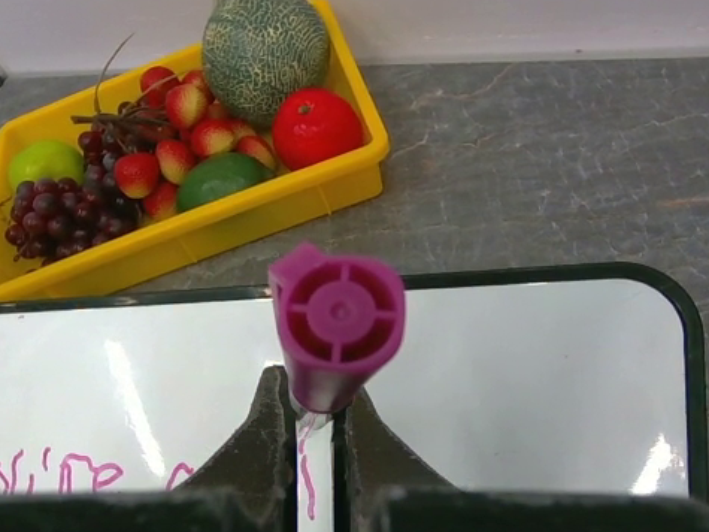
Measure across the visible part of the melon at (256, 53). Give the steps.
Real span ≈ 11.4 cm
Edge pixels: (212, 89), (313, 8)
Span in the image = √((313 − 212)² + (89 − 8)²) = 129 px
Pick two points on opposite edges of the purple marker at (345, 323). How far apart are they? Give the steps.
Real span ≈ 1.3 cm
Edge pixels: (279, 334), (405, 314)
Span in the image = √((405 − 279)² + (334 − 314)²) = 128 px
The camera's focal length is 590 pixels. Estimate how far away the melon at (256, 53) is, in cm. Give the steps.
Depth = focal length × real span ÷ span in the image = 590 × 11.4 ÷ 129 = 52.1 cm
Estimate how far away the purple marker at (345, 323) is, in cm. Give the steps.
Depth = focal length × real span ÷ span in the image = 590 × 1.3 ÷ 128 = 6.0 cm
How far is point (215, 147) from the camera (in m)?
0.504
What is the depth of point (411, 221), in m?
0.481
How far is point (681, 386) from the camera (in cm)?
19.4
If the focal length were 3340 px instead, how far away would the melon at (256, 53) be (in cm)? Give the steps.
Depth = focal length × real span ÷ span in the image = 3340 × 11.4 ÷ 129 = 295.2 cm
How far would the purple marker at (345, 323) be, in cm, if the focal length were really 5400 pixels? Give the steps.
Depth = focal length × real span ÷ span in the image = 5400 × 1.3 ÷ 128 = 54.8 cm
